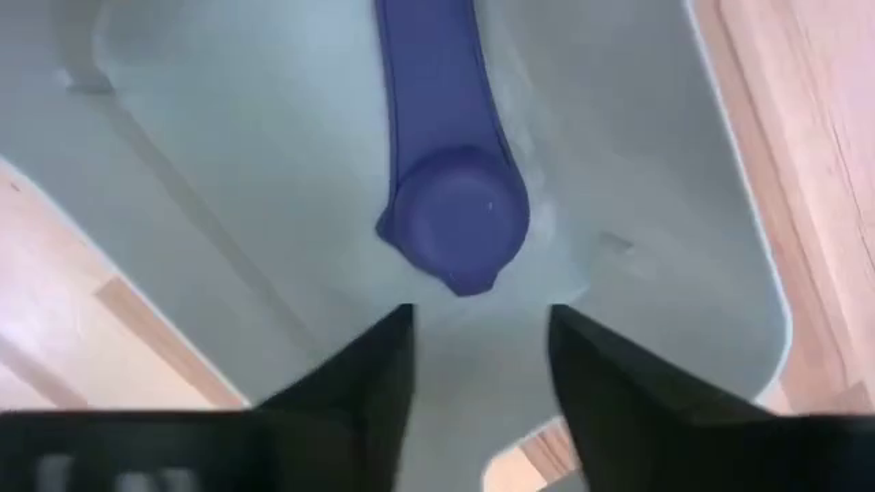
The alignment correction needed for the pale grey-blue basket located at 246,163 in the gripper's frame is 8.0 cm to the left and 2.9 cm up.
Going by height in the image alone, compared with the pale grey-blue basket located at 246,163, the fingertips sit lower.
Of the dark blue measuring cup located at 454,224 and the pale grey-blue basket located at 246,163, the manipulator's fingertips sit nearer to the dark blue measuring cup.
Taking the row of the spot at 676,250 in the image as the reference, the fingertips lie below it.
